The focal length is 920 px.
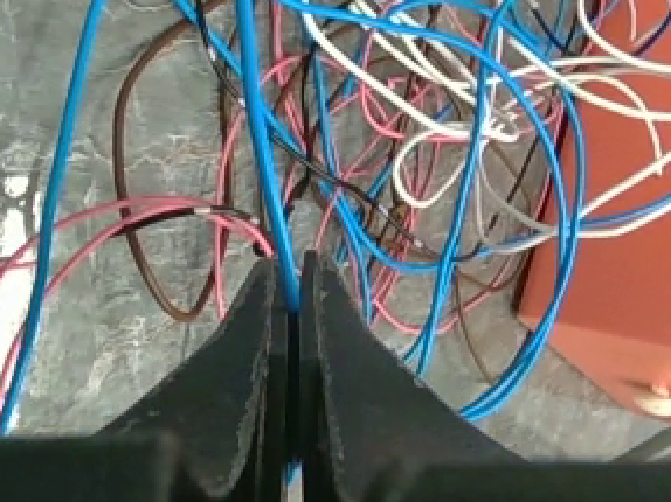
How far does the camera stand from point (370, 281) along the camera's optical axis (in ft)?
0.826

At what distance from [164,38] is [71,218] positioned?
0.041 m

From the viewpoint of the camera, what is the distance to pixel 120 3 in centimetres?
17.1

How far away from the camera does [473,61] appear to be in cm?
26.7

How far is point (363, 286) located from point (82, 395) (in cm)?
8.7

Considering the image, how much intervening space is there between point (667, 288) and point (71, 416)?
21.4 cm

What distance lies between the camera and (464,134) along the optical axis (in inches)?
10.69

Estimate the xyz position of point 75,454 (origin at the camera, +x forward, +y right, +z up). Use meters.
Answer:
(0.034, -0.010, -0.007)

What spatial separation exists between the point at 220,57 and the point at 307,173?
3.9cm

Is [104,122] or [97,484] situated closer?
[97,484]

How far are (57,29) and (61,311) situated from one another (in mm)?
53

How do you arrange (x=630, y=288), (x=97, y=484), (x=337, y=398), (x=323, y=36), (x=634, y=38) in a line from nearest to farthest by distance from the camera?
1. (x=97, y=484)
2. (x=337, y=398)
3. (x=323, y=36)
4. (x=630, y=288)
5. (x=634, y=38)

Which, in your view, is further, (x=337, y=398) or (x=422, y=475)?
(x=337, y=398)

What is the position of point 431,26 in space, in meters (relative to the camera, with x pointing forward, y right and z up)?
(0.249, 0.026, 0.062)

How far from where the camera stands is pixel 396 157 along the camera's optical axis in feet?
0.825

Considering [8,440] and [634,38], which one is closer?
[8,440]

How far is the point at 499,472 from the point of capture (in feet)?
0.112

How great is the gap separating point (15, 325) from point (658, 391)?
0.302 metres

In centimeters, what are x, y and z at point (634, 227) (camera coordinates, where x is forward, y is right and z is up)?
(32.9, 10.6, 0.9)

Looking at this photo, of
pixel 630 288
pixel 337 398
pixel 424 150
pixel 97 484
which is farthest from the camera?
pixel 630 288

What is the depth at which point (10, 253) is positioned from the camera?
162 millimetres

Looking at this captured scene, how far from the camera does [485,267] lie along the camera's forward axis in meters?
0.320

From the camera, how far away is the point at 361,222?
0.796 ft
